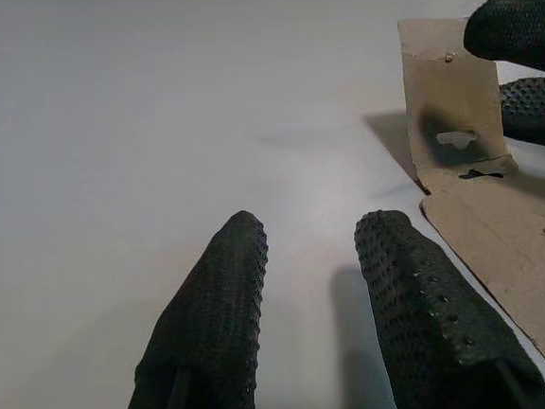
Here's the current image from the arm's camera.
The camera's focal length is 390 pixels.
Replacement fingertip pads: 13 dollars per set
Q: distance from point x=385, y=150 to point x=336, y=257? Report lengths in centimetres. Round it. Spell it out.
A: eight centimetres
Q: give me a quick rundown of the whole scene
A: Two dark, textured gripper fingers reach in from the bottom over a plain, pale surface. On the right is a creased brown cardboard piece with a hanging hole cut in it. Another pair of dark, textured fingertips comes in at the upper right, by the cardboard.
Q: Length of the straight line joining the cardboard at pixel x=451, y=95 and point x=515, y=254? Report lengths in centimetres. Round it. Spell it out.
A: nine centimetres
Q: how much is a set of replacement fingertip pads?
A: A set costs 13 dollars.
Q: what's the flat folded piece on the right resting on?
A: It's resting on a smooth, pale surface.
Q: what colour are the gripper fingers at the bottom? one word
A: Black
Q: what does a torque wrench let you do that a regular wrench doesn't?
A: It lets you tighten a fastener to a specific torque.
Q: How far does the cardboard at pixel x=451, y=95 lie from the point of view of this shot? Report lengths in centimetres. Round it. Spell it out.
A: nineteen centimetres
